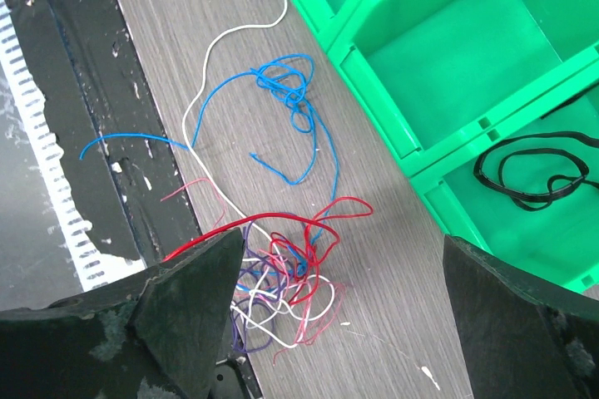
Question: Sorting the image centre and the green bin at (x=445, y=62) by x descending, which comes first, the centre or the object?
[A] the object
[B] the centre
Answer: A

Question: Laying a cloth over one half of the frame, left or right, which half leaves the part of the green bin at (x=445, y=62) covered?
[A] right
[B] left
Answer: A

